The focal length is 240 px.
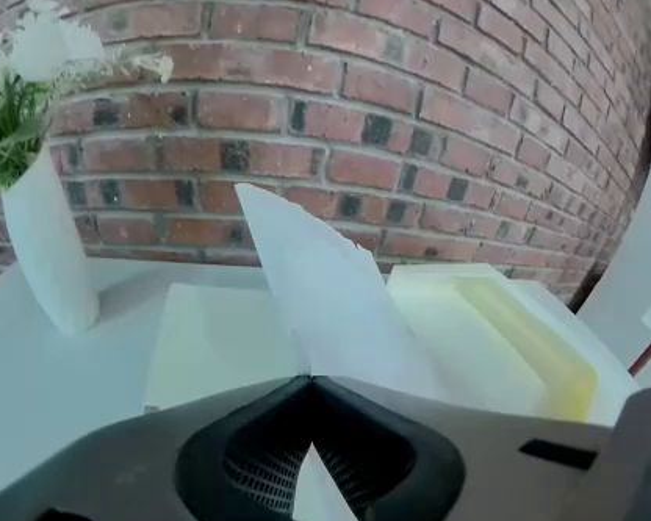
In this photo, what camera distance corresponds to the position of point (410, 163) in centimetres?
34.3

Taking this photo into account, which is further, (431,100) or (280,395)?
(431,100)

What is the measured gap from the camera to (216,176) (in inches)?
11.46

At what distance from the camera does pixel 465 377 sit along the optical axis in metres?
0.247

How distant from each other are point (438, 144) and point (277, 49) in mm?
268

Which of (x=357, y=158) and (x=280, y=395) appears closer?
(x=280, y=395)

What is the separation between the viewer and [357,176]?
13.25 inches

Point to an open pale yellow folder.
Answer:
(512, 330)

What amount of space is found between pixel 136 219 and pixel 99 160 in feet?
0.341

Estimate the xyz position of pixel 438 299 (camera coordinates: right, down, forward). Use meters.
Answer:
(0.185, 0.063, 0.367)

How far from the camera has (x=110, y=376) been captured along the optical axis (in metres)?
0.163

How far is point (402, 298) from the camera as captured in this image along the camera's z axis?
34.7 cm

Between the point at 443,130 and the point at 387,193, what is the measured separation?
0.134 metres

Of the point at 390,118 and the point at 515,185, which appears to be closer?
the point at 390,118

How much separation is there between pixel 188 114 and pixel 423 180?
35.5 cm

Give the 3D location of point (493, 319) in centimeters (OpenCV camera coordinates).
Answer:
(27.3, 9.5, 33.7)

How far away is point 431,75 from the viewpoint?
0.274m

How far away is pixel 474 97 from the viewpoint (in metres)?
0.301
